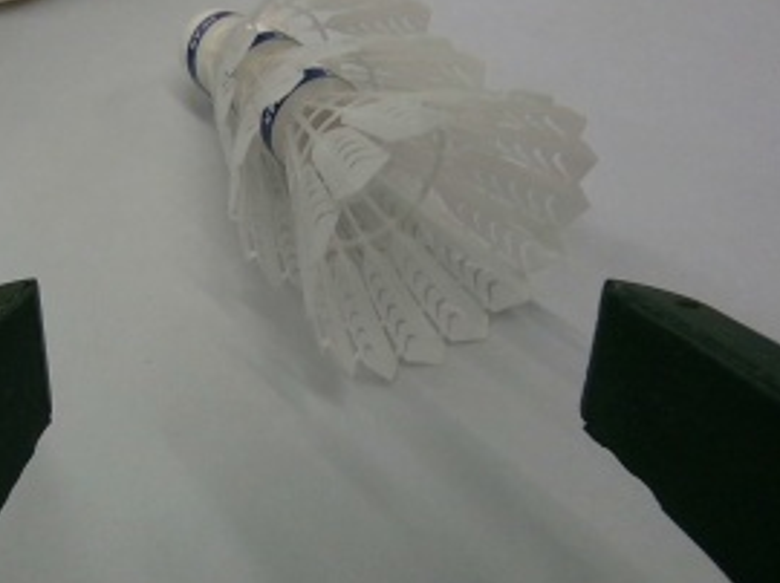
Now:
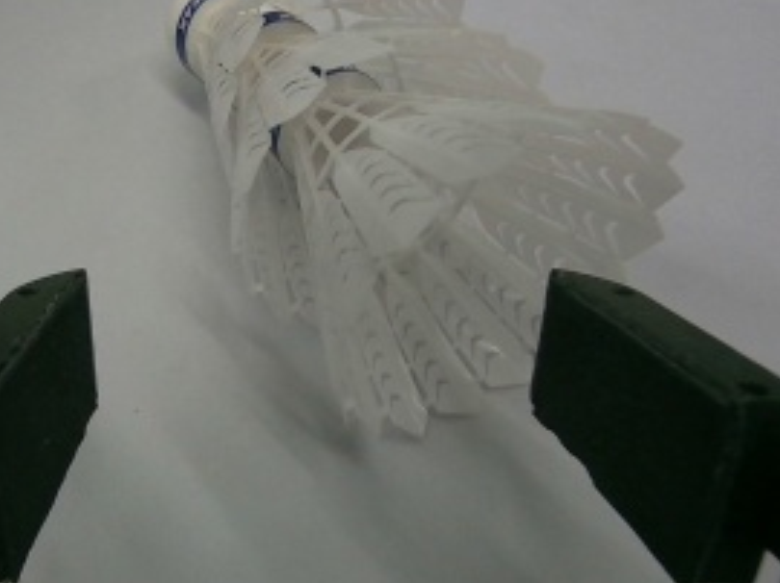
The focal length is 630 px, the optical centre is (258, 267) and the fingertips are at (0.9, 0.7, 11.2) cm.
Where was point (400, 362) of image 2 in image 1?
[374, 319]
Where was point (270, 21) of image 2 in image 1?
[265, 38]
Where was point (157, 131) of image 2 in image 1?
[170, 137]
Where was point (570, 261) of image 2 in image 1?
[518, 233]
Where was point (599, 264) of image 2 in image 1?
[540, 234]
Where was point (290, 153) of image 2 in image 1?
[281, 145]
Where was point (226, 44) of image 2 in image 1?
[230, 56]
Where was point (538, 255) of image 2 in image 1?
[492, 230]
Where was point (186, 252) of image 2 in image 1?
[193, 233]
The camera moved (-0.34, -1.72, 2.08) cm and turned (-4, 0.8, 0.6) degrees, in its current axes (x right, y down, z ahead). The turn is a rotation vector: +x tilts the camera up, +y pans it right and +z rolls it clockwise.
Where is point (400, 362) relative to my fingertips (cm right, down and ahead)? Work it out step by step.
In image 1: (374, 319)
Lens distortion: small
With the camera's turn undone = (374, 319) rotated by (4, -0.8, -0.6) degrees = (365, 274)
Disparity in y = 274 - 362 = -88 px
Pixels from centre = 274 - 267 = 7 px
Depth = (focal length * move down - pixels from centre * move ahead) / disparity = (630 * (-1.72) - 7 * 2.08) / (-88) = (-1083.6 - 14.56) / (-88) = -1098.16 / (-88) = 12.5 cm
Right of the camera = (x - centre x) * depth / focal length = (400 - 258) * 12.5 / 630 = 2.8 cm
Down from the camera = (y - centre y) * depth / focal length = (362 - 267) * 12.5 / 630 = 1.9 cm
From the fingertips = (right, down, depth) - fingertips = (2.8, 1.9, 12.5) - (0.9, 0.7, 11.2) = (1.9, 1.2, 1.3) cm
Is that point where the fingertips would close? maybe
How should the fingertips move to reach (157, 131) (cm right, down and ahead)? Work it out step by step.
In image 1: (170, 137)
Lens distortion: small
With the camera's turn undone = (170, 137) rotated by (4, -0.8, -0.6) degrees = (158, 91)
Disparity in y = 91 - 131 = -40 px
Pixels from centre = 91 - 267 = -176 px
Depth = (focal length * move down - pixels from centre * move ahead) / disparity = (630 * (-1.72) - (-176) * 2.08) / (-40) = (-1083.6 - (-366.08)) / (-40) = -717.52 / (-40) = 17.9 cm
Right of the camera = (x - centre x) * depth / focal length = (157 - 258) * 17.9 / 630 = -2.9 cm
Down from the camera = (y - centre y) * depth / focal length = (131 - 267) * 17.9 / 630 = -3.9 cm
From the fingertips = (right, down, depth) - fingertips = (-2.9, -3.9, 17.9) - (0.9, 0.7, 11.2) = (-3.8, -4.6, 6.7) cm
Is that point where the fingertips would close? no
